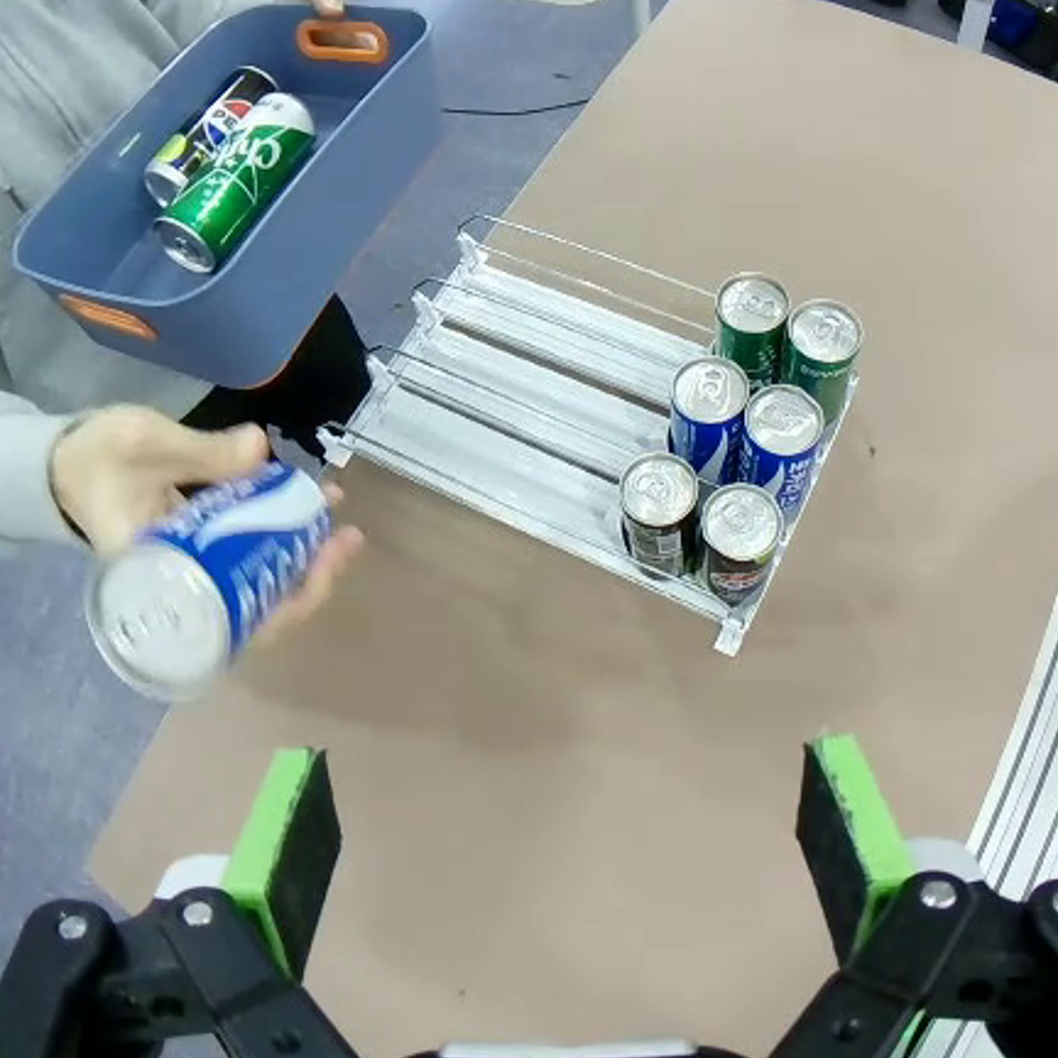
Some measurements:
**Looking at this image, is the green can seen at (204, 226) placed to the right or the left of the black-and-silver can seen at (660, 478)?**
Left.

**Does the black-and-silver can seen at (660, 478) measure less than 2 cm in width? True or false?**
False.

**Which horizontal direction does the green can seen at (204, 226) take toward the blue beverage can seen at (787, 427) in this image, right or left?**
Right.

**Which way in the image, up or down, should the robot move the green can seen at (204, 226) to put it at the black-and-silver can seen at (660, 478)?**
Down.

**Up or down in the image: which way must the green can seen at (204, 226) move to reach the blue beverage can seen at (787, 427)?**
Down.

